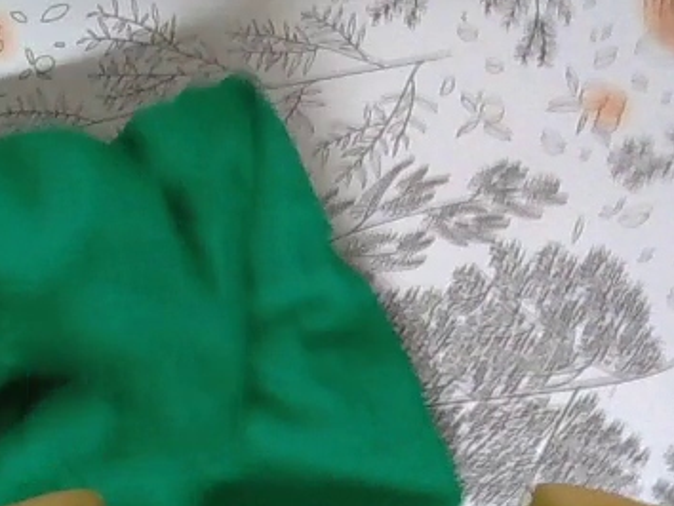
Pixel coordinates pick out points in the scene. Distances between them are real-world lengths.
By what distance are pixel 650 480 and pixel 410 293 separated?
0.104m

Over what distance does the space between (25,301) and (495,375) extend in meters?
0.155

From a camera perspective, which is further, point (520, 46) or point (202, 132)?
point (520, 46)

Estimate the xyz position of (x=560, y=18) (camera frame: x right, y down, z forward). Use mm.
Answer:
(80, -84, 267)

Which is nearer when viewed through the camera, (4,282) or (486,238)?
(4,282)

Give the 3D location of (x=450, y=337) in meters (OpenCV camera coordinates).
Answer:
(0.039, 0.029, 0.258)

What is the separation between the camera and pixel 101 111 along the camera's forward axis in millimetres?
257

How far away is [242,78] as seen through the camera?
10.08 inches

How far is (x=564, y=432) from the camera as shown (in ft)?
0.846

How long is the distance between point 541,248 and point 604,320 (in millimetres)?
33

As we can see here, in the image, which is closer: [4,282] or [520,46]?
[4,282]

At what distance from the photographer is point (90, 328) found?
21.8cm

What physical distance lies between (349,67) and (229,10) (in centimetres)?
4.7

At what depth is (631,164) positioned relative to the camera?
10.42 inches

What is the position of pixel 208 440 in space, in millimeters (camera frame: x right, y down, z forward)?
(-38, 56, 220)

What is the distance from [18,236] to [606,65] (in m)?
0.206

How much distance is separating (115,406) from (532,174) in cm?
15.9

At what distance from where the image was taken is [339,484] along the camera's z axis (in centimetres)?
23.0

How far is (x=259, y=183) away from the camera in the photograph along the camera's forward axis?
0.240m

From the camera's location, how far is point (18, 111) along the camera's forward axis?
0.837 feet

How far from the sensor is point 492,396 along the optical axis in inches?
10.13
